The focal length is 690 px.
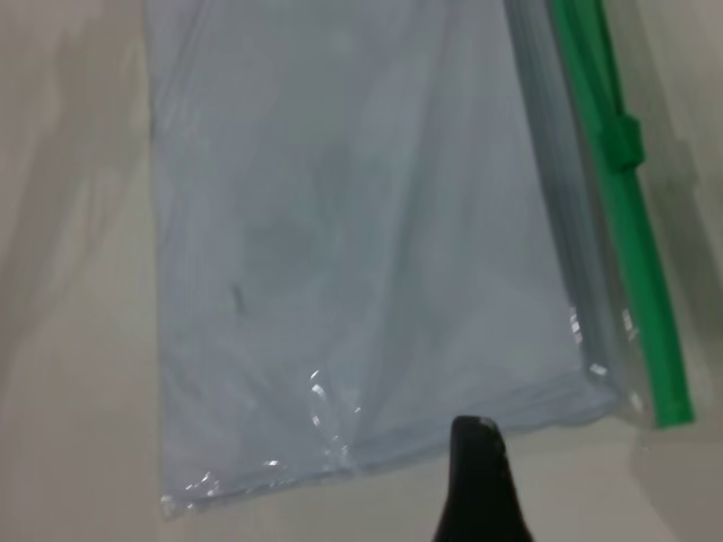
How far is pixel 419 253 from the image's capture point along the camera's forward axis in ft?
0.732

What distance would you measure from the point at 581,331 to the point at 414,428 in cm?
6.4

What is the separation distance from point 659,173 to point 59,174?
1.207 ft

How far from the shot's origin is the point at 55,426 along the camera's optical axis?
0.402m

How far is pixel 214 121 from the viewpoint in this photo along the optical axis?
0.314 m

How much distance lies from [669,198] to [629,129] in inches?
0.78

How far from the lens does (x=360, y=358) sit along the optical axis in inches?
9.31

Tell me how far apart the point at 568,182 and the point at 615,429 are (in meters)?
0.067

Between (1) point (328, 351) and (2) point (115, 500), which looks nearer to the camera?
(1) point (328, 351)

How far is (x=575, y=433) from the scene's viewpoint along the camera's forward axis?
181mm

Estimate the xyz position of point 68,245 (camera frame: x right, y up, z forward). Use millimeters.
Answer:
(-171, 19, 413)

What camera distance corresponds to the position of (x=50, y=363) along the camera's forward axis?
0.415 m

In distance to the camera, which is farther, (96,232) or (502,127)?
(96,232)

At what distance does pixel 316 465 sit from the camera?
24.7cm

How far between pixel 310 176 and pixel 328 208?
0.017m

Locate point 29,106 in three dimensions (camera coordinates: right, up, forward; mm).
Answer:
(-223, 117, 475)

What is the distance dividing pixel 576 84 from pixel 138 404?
25.4cm

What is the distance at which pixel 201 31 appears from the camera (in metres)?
0.328

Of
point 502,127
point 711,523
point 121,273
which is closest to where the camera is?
point 711,523

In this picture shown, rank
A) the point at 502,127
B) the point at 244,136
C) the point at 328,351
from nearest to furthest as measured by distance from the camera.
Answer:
1. the point at 502,127
2. the point at 328,351
3. the point at 244,136

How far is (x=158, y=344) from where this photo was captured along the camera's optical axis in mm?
331

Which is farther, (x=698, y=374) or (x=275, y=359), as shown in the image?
(x=275, y=359)

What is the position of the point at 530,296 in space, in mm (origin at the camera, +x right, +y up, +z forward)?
(49, -6, 194)
